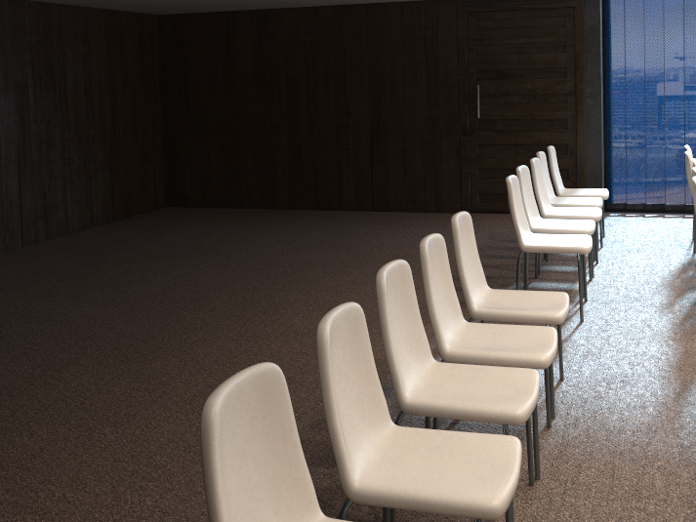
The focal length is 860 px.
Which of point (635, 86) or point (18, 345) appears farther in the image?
point (635, 86)

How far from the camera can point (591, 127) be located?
914 cm

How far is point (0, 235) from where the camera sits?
8.43m

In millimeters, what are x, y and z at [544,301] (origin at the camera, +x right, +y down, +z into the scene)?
(970, 199, 4270)

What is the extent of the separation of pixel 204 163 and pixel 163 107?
0.90 metres

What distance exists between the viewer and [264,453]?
7.16 feet

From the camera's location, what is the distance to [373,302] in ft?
20.2

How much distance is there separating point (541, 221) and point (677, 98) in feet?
11.9

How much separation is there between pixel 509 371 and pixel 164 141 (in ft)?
27.8

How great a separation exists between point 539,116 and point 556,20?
3.52 ft

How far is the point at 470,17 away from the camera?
9.34m

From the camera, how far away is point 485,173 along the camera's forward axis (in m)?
9.69

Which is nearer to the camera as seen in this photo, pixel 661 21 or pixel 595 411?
pixel 595 411

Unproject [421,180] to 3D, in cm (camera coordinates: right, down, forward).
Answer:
(85, -93, 991)

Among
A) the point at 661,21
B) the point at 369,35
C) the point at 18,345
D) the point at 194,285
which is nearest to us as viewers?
the point at 18,345

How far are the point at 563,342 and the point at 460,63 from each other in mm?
5124

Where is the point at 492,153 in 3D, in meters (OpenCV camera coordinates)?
(1.64, -1.21, 9.61)

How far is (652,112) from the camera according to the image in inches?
358

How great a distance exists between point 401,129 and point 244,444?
316 inches

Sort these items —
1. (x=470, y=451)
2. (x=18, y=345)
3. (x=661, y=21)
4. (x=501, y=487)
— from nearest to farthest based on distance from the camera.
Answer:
(x=501, y=487) → (x=470, y=451) → (x=18, y=345) → (x=661, y=21)

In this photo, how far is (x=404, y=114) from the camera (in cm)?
981

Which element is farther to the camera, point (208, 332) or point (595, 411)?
point (208, 332)

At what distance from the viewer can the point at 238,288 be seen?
6.72m
